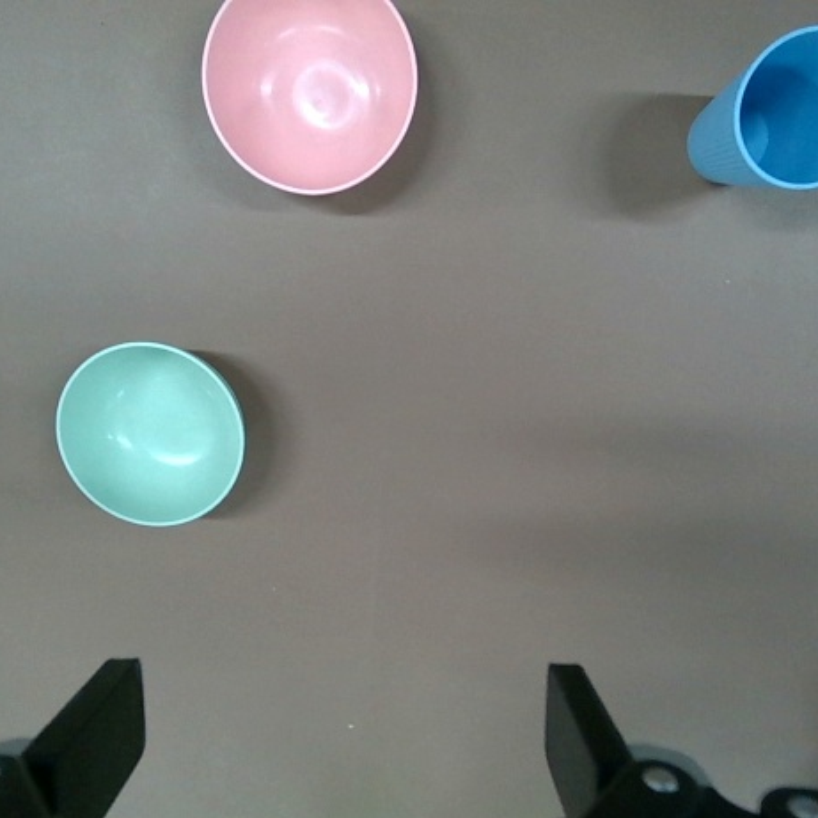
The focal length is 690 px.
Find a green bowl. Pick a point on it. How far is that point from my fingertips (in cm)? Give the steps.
Where the fingertips would meet: pixel (351, 678), depth ~ 16.4 cm
Green bowl: pixel (149, 421), depth ~ 53.5 cm
Forward = object depth - fingertip depth = 53.5 - 16.4 = 37.1 cm
Right of the fingertips ~ -18.1 cm
Down from the fingertips ~ -6.5 cm
Straight-line distance = sqrt(forward**2 + right**2 + down**2) = sqrt(37.1**2 + (-18.1)**2 + (-6.5)**2) = 41.8 cm
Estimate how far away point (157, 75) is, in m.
0.480
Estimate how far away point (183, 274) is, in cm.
51.3
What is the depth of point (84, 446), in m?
0.503
